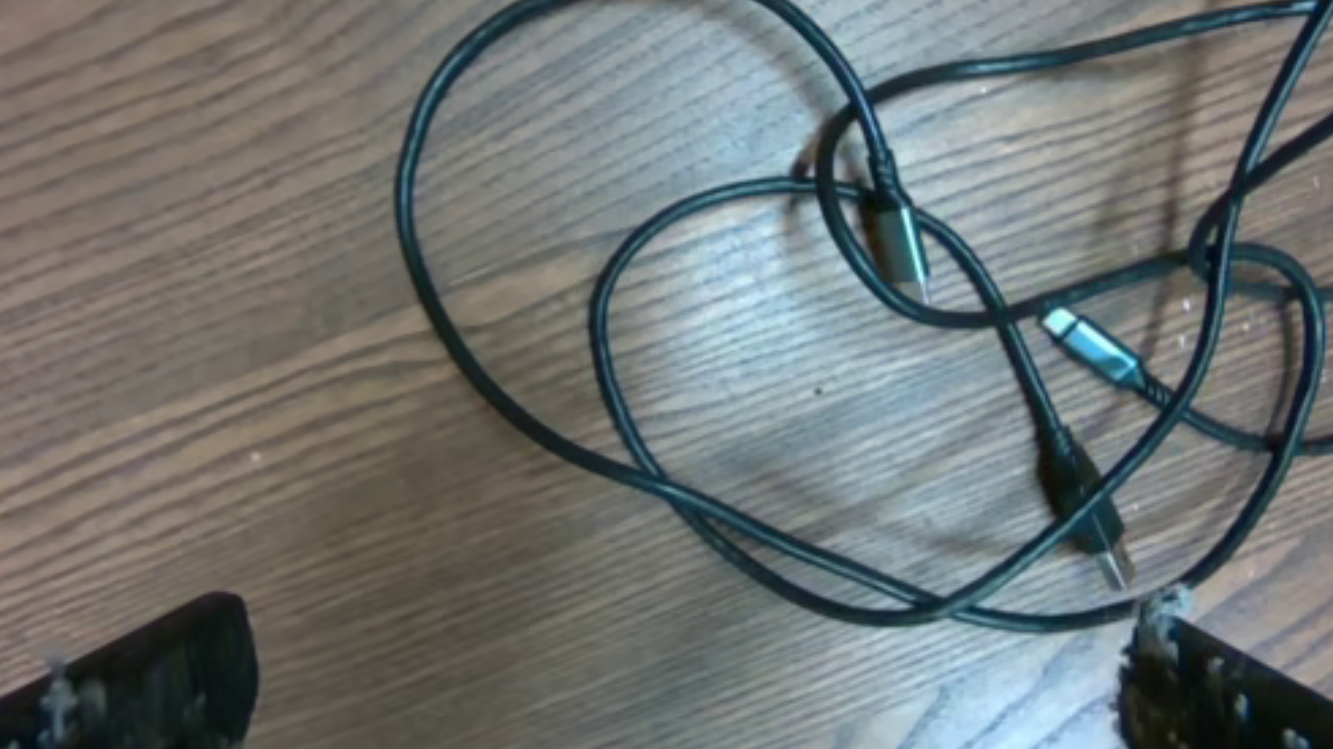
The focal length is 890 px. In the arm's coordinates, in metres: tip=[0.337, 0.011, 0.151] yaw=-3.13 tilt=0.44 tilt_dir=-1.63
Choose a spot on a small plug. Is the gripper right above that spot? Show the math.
Small plug: at (1068, 470)
Spot straight below the gripper: (682, 444)
Error right in the image ≈ 0.109 m
Error up in the image ≈ -0.005 m
Image right, in the arm's axes = (cos(yaw), sin(yaw)) = (cos(-3.13), sin(-3.13)) = (-1.000, -0.012)
Image up, in the arm's axes = (-sin(yaw), cos(yaw)) = (0.012, -1.000)
Move = error right * image right + error up * image up = 0.109 * (-1.000, -0.012) + (-0.005) * (0.012, -1.000) = (-0.109, 0.004) m
New position = tip + move = (0.337, 0.011) + (-0.109, 0.004) = (0.228, 0.015) m
Length of the move = sqrt((-0.109)^2 + 0.004^2) = 0.109 m
Lined up (within 0.02 m)? 0.109 >= 0.02, so no
